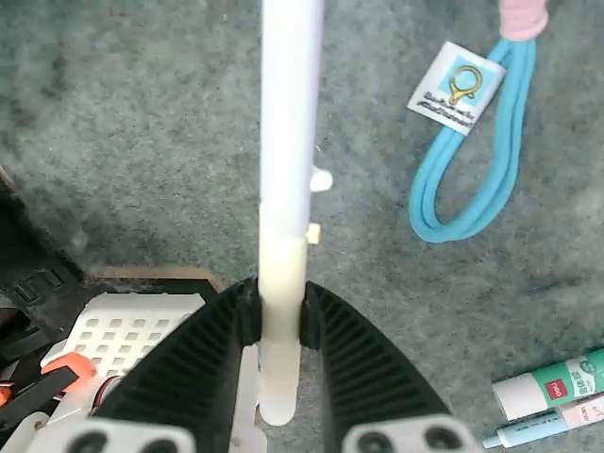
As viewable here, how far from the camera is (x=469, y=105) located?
0.592 feet

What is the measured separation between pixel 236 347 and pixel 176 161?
4.31 inches

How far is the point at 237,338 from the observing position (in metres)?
0.112

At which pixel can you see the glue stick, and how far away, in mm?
(557, 381), 228 mm

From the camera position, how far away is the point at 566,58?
0.174m

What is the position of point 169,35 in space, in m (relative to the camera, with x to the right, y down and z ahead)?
(-0.056, -0.076, 0.170)

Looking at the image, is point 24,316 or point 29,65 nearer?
point 29,65

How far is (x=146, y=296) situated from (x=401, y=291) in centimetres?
12.5

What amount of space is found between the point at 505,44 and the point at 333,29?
0.225 feet

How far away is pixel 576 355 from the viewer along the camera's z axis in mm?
234

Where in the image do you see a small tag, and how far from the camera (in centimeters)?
[453,91], 17.8 centimeters

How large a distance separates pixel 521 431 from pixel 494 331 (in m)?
0.075

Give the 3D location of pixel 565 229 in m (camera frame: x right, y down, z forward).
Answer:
(0.122, 0.001, 0.204)

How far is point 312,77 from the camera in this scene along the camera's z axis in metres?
0.098

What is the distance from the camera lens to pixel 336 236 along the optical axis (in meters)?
0.205

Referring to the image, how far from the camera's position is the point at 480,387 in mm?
242

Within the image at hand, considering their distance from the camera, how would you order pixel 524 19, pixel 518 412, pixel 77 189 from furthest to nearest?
pixel 518 412 → pixel 77 189 → pixel 524 19

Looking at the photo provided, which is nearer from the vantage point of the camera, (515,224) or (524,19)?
(524,19)

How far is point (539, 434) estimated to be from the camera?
24.9cm

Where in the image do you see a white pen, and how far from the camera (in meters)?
(285, 142), 0.102 meters
